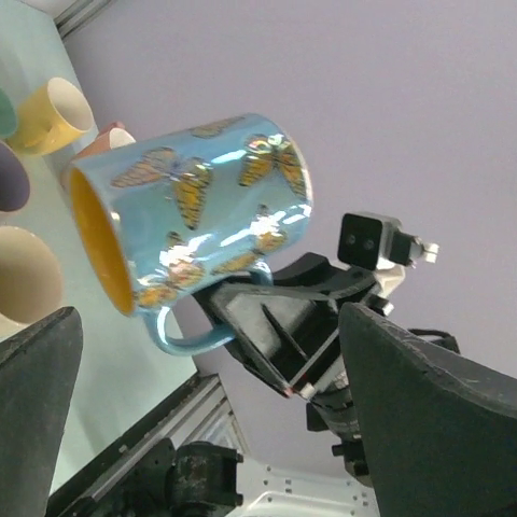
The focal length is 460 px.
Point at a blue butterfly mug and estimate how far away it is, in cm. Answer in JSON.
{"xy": [193, 198], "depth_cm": 22.2}
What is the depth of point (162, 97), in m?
0.837
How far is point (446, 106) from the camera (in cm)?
66.7
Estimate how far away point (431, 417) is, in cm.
8.7
